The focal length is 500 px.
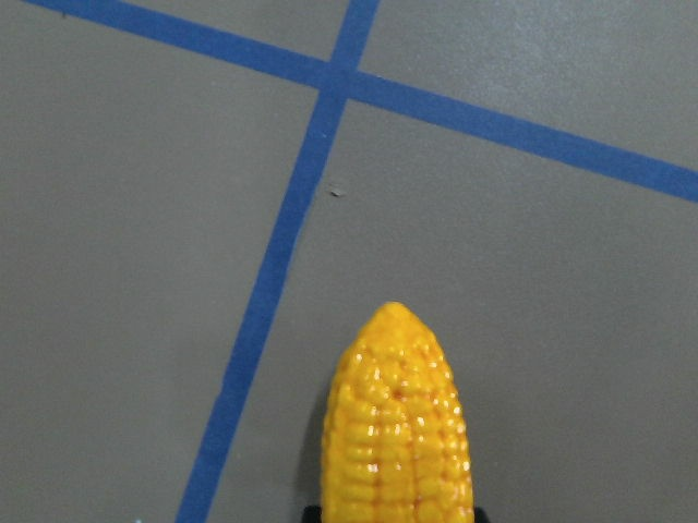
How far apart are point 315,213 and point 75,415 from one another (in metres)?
0.109

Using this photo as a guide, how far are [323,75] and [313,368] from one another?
10.1 cm

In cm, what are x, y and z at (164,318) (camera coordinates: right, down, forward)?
(-6.4, 2.0, 17.4)

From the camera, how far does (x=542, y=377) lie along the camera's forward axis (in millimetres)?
167

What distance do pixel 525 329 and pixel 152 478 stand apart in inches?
5.37

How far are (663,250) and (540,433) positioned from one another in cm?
7.3

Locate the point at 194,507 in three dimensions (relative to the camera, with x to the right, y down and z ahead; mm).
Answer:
(-53, 84, 171)

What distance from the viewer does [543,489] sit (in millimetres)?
166

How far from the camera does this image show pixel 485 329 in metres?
0.169

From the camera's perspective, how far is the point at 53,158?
17.9 cm

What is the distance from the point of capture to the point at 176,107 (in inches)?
6.98

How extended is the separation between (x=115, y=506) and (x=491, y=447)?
0.426 feet

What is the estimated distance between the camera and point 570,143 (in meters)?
0.169

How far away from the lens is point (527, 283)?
0.553ft

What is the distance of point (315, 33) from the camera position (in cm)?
17.6

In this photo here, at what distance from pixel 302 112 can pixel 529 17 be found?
0.084 metres

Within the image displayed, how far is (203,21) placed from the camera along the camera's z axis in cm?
17.8

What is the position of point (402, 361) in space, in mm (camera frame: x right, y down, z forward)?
(15, 28, 137)
